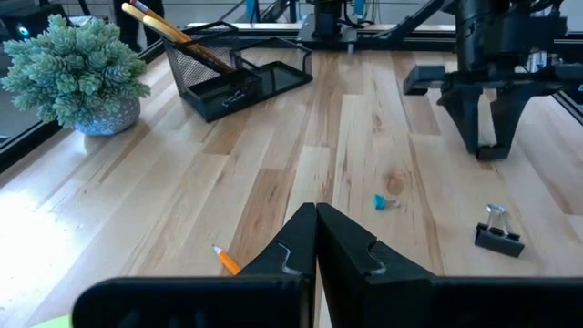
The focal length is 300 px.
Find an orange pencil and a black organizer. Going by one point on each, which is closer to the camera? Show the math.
Orange pencil: pixel (228, 261), depth ≈ 25.4 cm
Black organizer: pixel (228, 94), depth ≈ 43.6 cm
Depths: 25.4 < 43.6
Answer: orange pencil
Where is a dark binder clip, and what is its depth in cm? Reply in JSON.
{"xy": [496, 240], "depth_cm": 24.9}
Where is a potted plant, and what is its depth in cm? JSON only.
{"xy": [76, 71], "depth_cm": 33.8}
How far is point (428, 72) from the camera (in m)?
0.34
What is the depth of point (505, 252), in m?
0.25
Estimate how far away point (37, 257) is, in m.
0.27
